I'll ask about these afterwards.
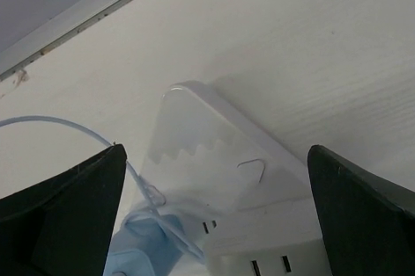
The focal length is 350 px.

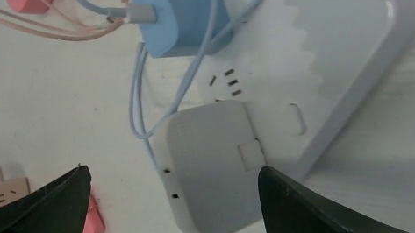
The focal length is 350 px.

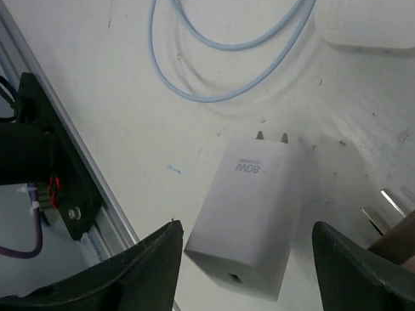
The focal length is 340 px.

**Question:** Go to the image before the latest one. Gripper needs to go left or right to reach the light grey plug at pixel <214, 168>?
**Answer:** For the light grey plug at pixel <214, 168>, it's right.

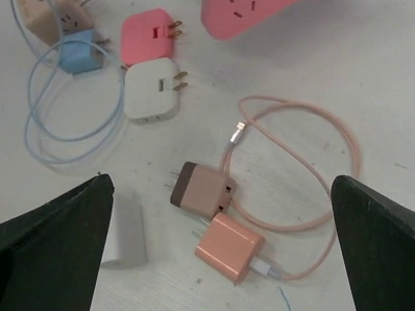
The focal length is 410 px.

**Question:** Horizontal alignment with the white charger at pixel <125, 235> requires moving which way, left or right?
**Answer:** My answer: left.

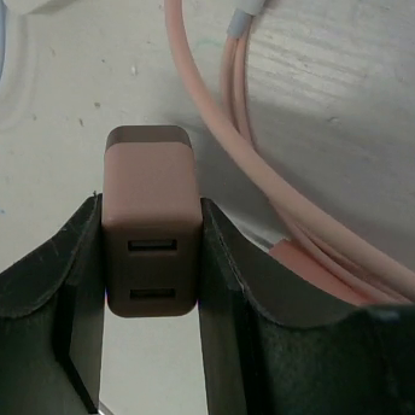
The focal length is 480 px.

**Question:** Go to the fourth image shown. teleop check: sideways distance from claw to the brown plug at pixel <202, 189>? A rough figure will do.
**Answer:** Probably 2 cm to the left.

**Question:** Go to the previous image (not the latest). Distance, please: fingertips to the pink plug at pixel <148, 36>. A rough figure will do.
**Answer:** Distance is 33 cm.

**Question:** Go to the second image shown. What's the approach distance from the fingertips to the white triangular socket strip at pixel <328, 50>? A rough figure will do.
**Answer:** 5 cm in the pointing direction.

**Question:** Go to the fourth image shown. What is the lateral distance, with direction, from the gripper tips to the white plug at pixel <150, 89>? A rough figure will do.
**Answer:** About 7 cm to the left.

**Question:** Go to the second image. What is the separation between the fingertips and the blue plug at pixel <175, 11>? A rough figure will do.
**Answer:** Estimated at 8 cm.

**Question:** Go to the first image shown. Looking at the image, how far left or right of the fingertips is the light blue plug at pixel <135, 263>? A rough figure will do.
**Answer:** My estimate is 4 cm to the left.

